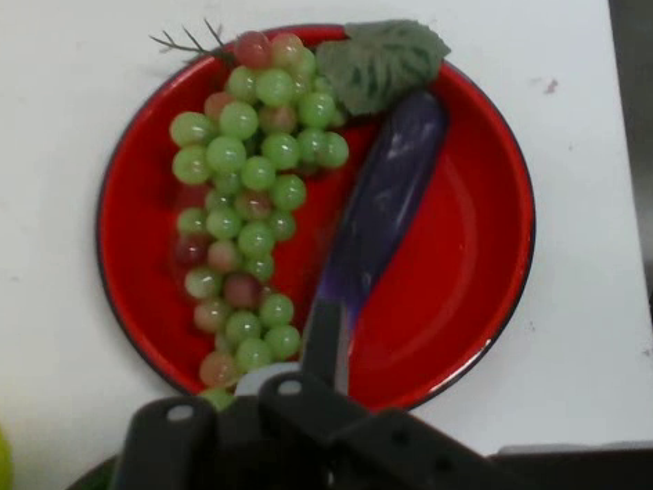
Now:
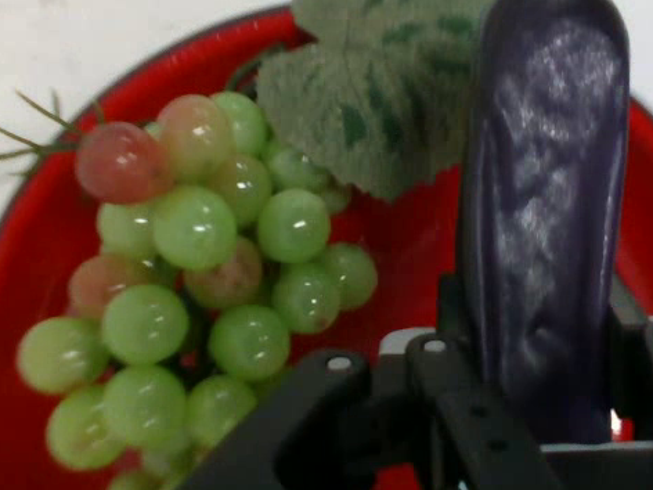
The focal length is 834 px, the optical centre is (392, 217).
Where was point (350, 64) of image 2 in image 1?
[364, 53]
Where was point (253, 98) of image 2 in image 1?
[314, 54]
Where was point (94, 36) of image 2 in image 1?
[231, 28]
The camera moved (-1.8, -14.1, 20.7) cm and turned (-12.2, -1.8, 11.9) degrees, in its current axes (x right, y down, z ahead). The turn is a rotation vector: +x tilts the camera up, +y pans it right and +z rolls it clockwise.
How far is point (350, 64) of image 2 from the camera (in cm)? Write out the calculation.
Same point in image 1: (364, 53)
Lens distortion: small
Without the rotation = (364, 53) rotated by (12.2, 1.8, -11.9) degrees = (334, -133)
Disparity in y = -133 - 64 = -197 px
Pixels from centre = -133 - 217 = -350 px
Depth = (focal length * move down - pixels from centre * move ahead) / disparity = (834 * (-14.1) - (-350) * 20.7) / (-197) = (-11759.4 - (-7245)) / (-197) = -4514.4 / (-197) = 22.9 cm
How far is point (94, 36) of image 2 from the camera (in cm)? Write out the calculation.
Same point in image 1: (231, 28)
Lens distortion: small
Without the rotation = (231, 28) rotated by (12.2, 1.8, -11.9) degrees = (191, -130)
Disparity in y = -130 - 36 = -166 px
Pixels from centre = -130 - 217 = -347 px
Depth = (focal length * move down - pixels from centre * move ahead) / disparity = (834 * (-14.1) - (-347) * 20.7) / (-166) = (-11759.4 - (-7182.9)) / (-166) = -4576.5 / (-166) = 27.6 cm
